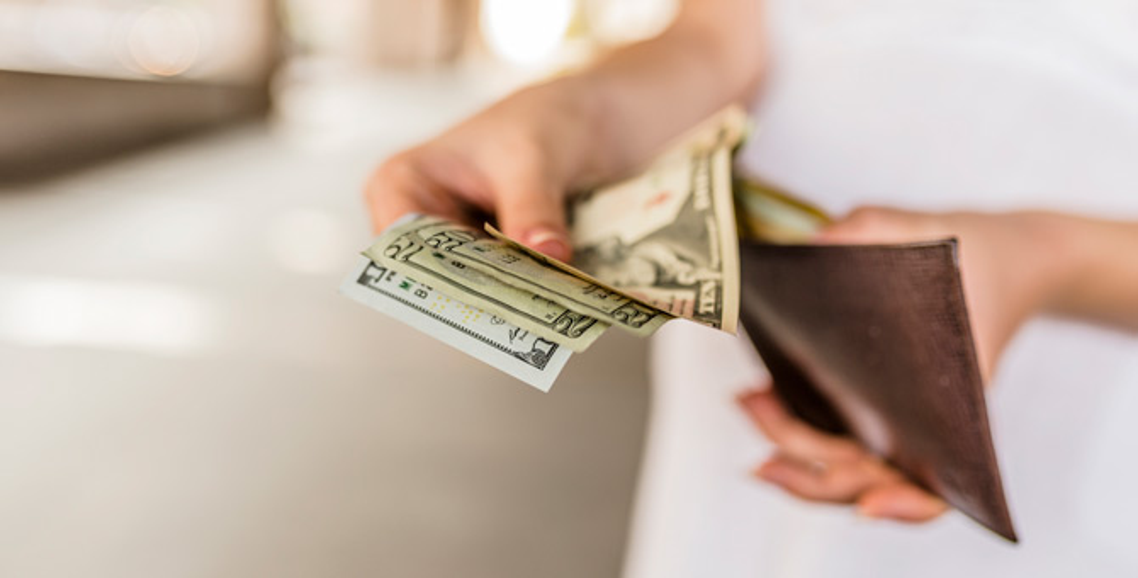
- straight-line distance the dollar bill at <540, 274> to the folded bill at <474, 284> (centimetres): 1.8
